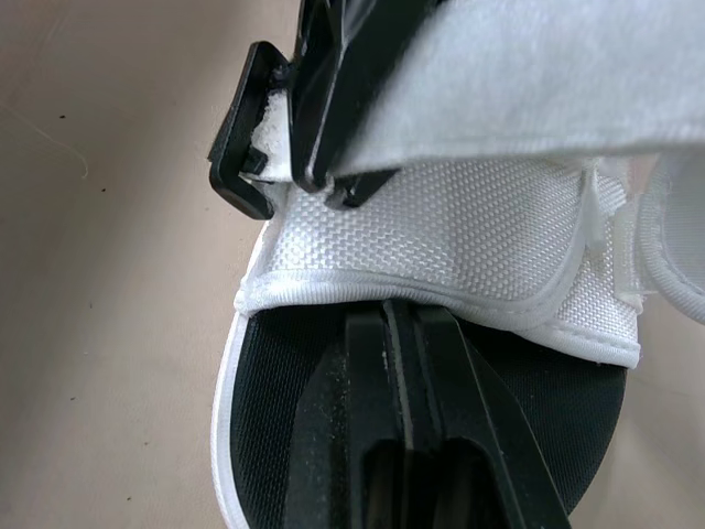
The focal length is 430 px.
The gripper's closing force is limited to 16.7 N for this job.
the depth at the spot at (303, 366)? In centimetres, please. Return JSON.

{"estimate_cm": 9}

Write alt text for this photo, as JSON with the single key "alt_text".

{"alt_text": "Close-up of a white strapped, sandal-like item with a black inner surface on a speckled beige floor or tabletop, with a black gripper in front"}

please estimate depth for the spot at (548, 282)
In centimetres, please. Return JSON.

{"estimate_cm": 10}

How far from the camera would you say the point at (245, 165) is? In centimetres, please. Return JSON.

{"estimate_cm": 8}

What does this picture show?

It is a close-up of a white and black strapped item that looks like a sandal, on a beige surface, with black gripper parts in front of it.

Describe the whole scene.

A white item with woven straps and a black textured inner surface, much like an open-toed sandal, lies on a beige surface dotted with dark specks. A white strap crosses the top of the view beside some black plastic parts. A black gripper reaches in from the bottom.

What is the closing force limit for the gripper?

16.7 N

Between the spot at (255, 157) and the spot at (148, 247), how much farther out is the latter? In centimetres, please. Return JSON.

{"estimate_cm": 4}

